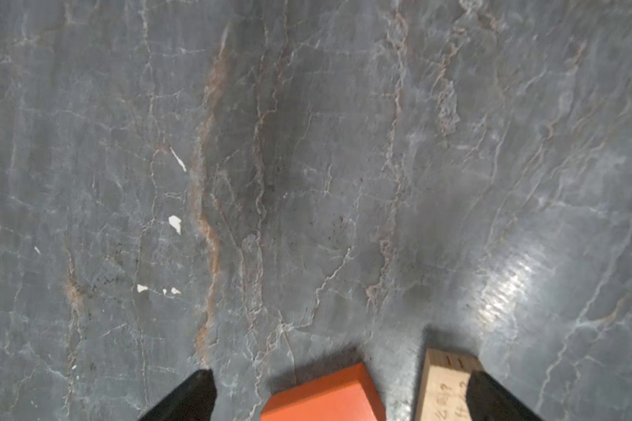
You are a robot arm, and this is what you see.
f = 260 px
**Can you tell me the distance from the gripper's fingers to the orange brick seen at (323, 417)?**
about 0.052 m

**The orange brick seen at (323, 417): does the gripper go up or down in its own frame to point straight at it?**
down

